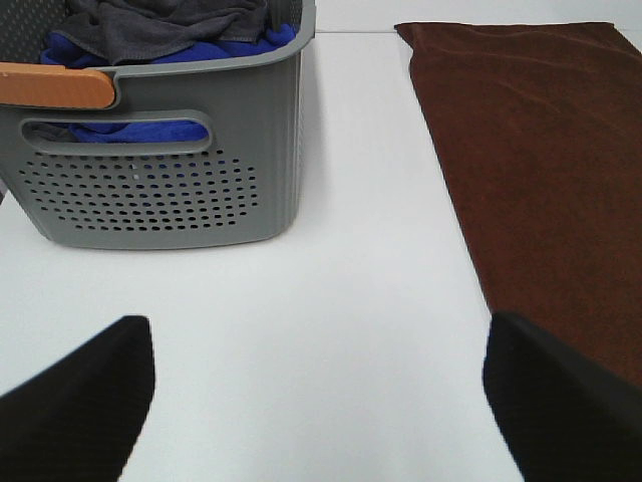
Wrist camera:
* **left or right the basket at x=172, y=192:** left
* **fingertips to the basket at x=172, y=192 along approach axis:** 262 millimeters
